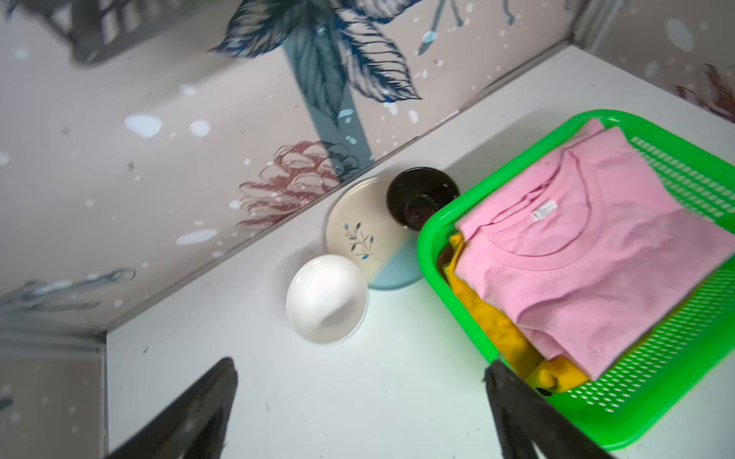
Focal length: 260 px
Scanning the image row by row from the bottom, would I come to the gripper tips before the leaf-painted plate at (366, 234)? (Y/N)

Y

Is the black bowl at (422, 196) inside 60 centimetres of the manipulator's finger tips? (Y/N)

Y

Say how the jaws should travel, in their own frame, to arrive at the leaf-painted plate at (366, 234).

0.5 centimetres right, 12.8 centimetres down, 33.3 centimetres forward

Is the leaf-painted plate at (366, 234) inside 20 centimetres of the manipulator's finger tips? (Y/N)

N

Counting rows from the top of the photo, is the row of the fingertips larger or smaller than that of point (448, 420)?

smaller

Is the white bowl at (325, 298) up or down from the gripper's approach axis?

down

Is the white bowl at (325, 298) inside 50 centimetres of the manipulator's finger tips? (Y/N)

Y

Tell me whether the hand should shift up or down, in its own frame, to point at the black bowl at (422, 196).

down

